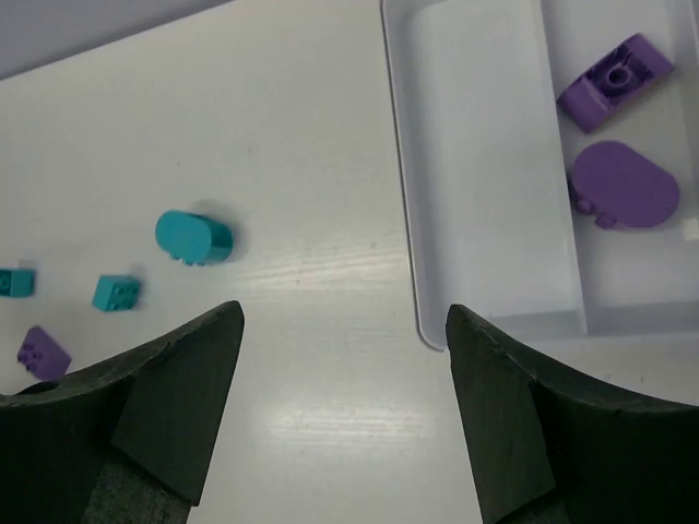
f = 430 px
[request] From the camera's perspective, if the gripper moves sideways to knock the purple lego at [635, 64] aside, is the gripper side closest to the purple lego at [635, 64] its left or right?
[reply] Right.
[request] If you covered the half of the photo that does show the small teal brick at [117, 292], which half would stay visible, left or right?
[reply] Right.
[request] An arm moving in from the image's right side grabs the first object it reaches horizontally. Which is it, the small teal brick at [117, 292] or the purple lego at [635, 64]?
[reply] The purple lego.
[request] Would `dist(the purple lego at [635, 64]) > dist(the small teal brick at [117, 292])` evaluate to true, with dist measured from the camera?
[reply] No.
